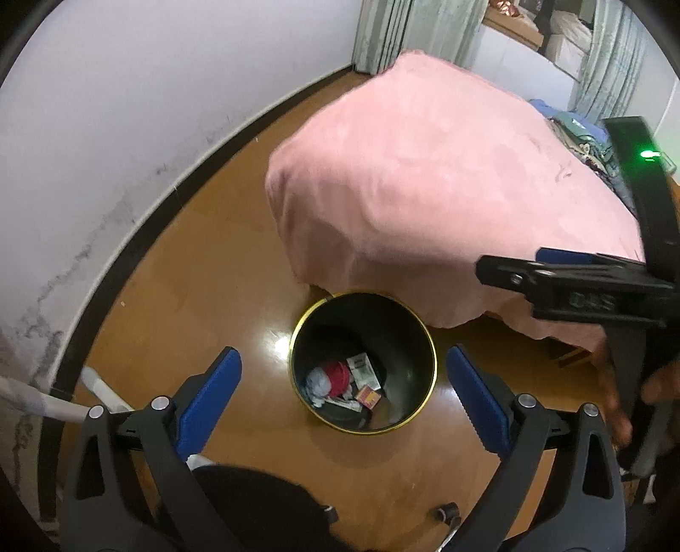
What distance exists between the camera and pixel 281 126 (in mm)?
1253

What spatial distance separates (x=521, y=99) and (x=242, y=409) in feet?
7.973

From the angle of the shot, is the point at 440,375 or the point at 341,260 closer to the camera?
the point at 341,260

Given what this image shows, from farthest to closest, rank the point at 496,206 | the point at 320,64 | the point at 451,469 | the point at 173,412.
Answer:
the point at 320,64 > the point at 451,469 > the point at 496,206 > the point at 173,412

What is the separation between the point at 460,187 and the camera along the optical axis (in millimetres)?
410

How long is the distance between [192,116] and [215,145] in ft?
0.704

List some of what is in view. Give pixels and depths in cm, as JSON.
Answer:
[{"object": "round black trash bin", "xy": [407, 335], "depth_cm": 51.8}, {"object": "wooden floor", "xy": [204, 271], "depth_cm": 74.0}]

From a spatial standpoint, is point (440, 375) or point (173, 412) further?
point (440, 375)

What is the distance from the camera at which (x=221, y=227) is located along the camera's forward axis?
0.838m

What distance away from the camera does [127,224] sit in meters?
0.621

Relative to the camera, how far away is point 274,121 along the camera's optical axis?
4.166 feet

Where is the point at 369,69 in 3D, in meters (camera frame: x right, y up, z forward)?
(0.278, 2.015, 1.954)

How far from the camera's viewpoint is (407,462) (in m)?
0.536

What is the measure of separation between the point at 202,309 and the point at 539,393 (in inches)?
45.14

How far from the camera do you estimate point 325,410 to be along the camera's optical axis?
1.899 ft

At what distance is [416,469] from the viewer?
1.725 feet

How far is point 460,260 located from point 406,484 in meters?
0.581

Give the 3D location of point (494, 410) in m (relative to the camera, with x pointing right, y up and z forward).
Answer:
(0.050, -0.044, 0.067)
